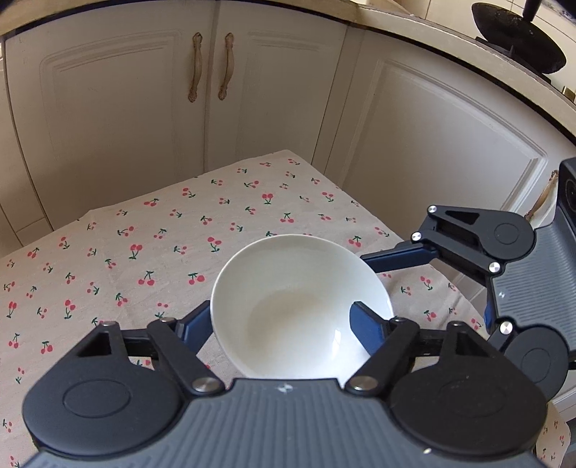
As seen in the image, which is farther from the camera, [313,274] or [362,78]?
[362,78]

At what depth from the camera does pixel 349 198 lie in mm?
319

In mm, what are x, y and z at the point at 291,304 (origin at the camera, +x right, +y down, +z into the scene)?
(4, 41, 176)

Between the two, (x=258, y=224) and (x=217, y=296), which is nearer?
(x=217, y=296)

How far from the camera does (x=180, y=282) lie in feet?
0.669

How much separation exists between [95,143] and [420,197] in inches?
28.31

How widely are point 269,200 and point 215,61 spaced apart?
339 mm

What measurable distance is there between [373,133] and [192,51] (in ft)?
1.573

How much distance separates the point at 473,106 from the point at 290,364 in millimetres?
587

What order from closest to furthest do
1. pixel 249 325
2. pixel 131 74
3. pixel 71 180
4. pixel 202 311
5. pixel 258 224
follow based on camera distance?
1. pixel 202 311
2. pixel 249 325
3. pixel 258 224
4. pixel 131 74
5. pixel 71 180

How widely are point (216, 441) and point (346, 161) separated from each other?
78.0cm

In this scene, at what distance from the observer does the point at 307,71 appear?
0.566 m

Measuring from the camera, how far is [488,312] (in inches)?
4.52

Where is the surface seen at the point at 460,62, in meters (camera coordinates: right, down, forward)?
(0.362, -0.372, 0.370)

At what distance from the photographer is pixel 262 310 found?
0.165 m

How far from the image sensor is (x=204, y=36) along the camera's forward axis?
0.360 metres

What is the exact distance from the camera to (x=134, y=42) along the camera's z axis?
0.290m

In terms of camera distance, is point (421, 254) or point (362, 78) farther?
point (362, 78)

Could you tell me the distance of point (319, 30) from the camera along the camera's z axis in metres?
0.486

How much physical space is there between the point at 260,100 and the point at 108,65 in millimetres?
349

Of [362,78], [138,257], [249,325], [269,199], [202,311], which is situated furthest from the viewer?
[362,78]

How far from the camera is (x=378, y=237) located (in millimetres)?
278

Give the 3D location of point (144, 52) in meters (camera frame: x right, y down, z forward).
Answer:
(-0.233, -0.315, 0.316)
